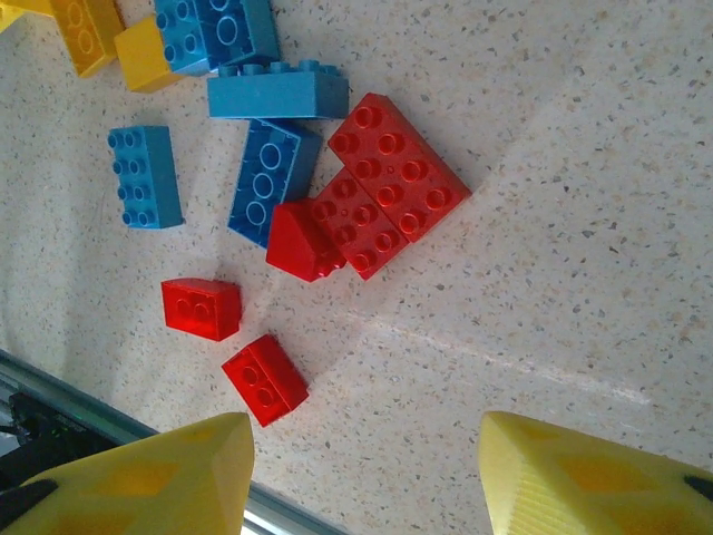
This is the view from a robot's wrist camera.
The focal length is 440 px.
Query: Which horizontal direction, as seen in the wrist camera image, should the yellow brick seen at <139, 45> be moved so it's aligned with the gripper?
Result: right
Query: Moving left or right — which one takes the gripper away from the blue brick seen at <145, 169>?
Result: right
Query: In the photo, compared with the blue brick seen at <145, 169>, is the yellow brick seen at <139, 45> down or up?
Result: up
